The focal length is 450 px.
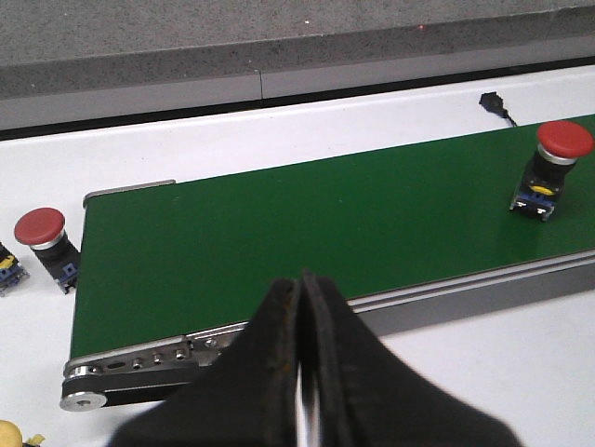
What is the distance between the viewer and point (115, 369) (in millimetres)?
307

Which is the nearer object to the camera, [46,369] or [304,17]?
[46,369]

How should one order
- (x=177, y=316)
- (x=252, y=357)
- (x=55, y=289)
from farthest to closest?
(x=55, y=289), (x=177, y=316), (x=252, y=357)

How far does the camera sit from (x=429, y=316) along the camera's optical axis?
37.5cm

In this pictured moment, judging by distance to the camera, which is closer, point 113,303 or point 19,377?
point 113,303

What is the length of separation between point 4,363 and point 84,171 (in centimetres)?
22.1

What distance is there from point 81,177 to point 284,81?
0.873 ft

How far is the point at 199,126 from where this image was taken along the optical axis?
57.2 centimetres

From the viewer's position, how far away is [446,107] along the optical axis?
0.591 m

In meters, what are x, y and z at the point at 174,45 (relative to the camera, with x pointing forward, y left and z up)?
(0.518, 0.140, 0.178)

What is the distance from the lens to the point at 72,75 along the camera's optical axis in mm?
516

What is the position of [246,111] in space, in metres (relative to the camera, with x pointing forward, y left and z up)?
(0.592, 0.067, 0.119)

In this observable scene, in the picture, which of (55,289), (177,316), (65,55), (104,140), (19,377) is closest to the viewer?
(177,316)

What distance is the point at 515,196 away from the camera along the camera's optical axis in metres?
0.372

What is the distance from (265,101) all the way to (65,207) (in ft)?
0.883

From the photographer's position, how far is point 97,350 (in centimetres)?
30.7

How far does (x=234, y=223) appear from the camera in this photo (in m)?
0.379

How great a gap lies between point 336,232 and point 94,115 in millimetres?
367

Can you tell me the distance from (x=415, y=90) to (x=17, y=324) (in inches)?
20.59

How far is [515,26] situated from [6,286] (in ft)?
2.054

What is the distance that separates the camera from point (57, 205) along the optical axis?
486mm

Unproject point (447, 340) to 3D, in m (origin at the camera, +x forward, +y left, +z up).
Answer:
(0.382, -0.124, -0.114)
